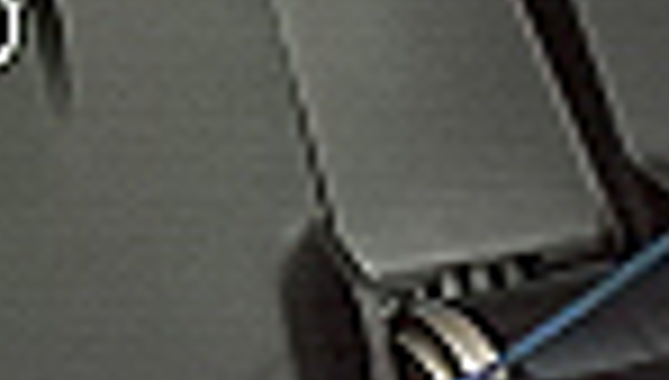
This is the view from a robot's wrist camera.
Query: Estimate the distance between the camera and the spot at pixel column 420, row 375. Use centimetres.
Result: 38.2
Query: what's the real distance the spot at pixel column 239, row 13 to the spot at pixel column 149, row 339
Use centimetres.
Result: 19.0
Query: What's the range from the camera to the spot at pixel column 411, row 375 (centimetres)?
Result: 38.7
Query: Check whether the distance from the camera to the spot at pixel column 348, row 221 exceeds 82 centimeters. (yes/no)
Result: no
Query: Between the spot at pixel column 348, row 221 and the spot at pixel column 420, row 375, what's the distance (centimetres)?
Result: 12.5
Query: depth of the spot at pixel column 438, row 203
Use centimetres.
Result: 50.9
